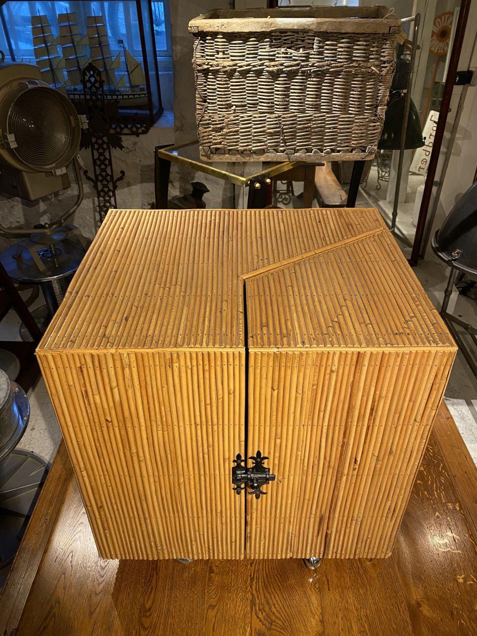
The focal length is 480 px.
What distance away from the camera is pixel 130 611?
48.1 inches

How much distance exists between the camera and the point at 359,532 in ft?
3.92

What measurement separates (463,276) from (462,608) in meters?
2.26

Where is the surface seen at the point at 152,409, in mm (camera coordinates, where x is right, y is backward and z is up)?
(-174, -975, -185)

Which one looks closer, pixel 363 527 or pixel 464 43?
pixel 363 527

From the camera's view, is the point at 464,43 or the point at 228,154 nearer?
the point at 228,154

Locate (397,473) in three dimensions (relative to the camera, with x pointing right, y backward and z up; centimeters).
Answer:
(35, -107, -35)

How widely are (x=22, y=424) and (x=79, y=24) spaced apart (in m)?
2.20

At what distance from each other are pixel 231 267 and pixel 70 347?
1.37 ft

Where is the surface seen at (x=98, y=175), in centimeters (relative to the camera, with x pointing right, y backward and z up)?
(-84, -291, 86)

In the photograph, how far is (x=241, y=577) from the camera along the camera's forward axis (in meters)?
1.30

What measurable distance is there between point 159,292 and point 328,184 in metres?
1.60

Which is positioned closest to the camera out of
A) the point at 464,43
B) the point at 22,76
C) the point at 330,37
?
the point at 330,37

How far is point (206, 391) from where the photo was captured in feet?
3.11

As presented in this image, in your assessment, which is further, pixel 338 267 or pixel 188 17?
pixel 188 17

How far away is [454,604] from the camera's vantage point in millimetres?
1226

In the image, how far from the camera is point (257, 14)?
133 centimetres

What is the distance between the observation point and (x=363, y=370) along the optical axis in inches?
36.0

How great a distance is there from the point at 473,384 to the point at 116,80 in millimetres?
2520

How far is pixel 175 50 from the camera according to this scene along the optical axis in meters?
2.62

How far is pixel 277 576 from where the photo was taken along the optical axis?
4.26 ft

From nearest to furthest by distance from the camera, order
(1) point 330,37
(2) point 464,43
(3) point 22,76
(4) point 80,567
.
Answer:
(1) point 330,37, (4) point 80,567, (3) point 22,76, (2) point 464,43

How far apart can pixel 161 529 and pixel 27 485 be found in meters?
1.10
